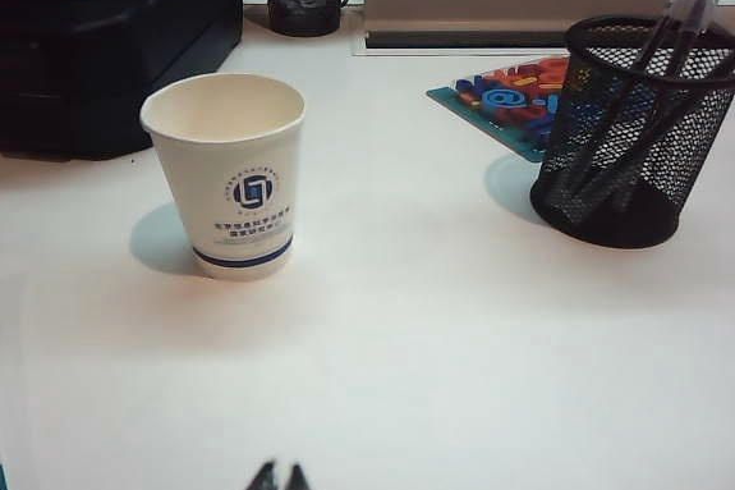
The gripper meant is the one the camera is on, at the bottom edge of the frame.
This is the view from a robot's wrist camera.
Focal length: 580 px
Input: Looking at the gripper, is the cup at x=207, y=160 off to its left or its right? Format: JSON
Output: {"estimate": "left"}
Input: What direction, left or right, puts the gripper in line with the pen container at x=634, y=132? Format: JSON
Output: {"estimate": "right"}
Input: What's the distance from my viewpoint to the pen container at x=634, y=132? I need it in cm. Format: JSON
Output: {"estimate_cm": 28.2}
